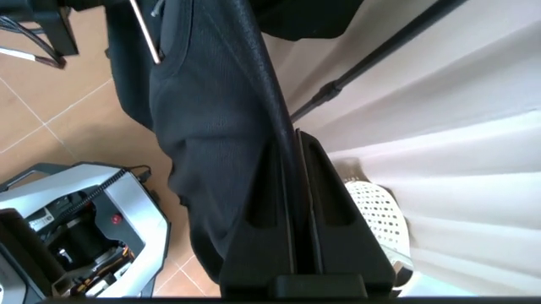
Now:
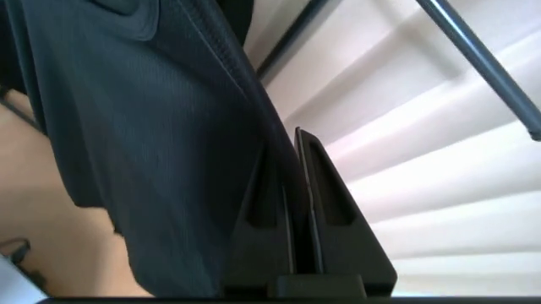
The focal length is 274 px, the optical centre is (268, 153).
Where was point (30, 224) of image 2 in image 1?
[151, 152]
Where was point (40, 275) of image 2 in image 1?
[155, 193]
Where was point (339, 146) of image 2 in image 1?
[442, 137]
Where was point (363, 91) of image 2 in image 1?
[490, 85]
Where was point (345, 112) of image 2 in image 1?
[459, 104]
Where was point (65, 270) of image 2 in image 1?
[172, 193]
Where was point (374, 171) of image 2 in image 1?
[480, 173]
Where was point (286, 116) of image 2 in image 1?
[387, 94]
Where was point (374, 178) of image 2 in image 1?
[477, 179]
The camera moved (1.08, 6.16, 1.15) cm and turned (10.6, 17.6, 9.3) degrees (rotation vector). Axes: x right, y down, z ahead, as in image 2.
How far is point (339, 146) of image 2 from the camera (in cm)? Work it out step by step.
Match in image 1: (442, 137)
Lens distortion: small
With the camera's turn undone = (442, 137) rotated by (-10.6, -17.6, -9.3) degrees = (340, 169)
Parallax in y = 169 - 146 = 23 px
Pixels from centre = 169 - 153 = 16 px
Depth = (focal length · move down - pixels from centre · move ahead) / parallax = (274 · 6.16 - 16 · 1.15) / 23 = (1687.84 - 18.4) / 23 = 1669.44 / 23 = 72.6 cm
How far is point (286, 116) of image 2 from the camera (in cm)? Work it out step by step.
Match in image 1: (387, 94)
Lens distortion: small
With the camera's turn undone = (387, 94) rotated by (-10.6, -17.6, -9.3) degrees = (289, 138)
Parallax in y = 138 - 116 = 22 px
Pixels from centre = 138 - 153 = -15 px
Depth = (focal length · move down - pixels from centre · move ahead) / parallax = (274 · 6.16 - (-15) · 1.15) / 22 = (1687.84 - (-17.25)) / 22 = 1705.09 / 22 = 77.5 cm
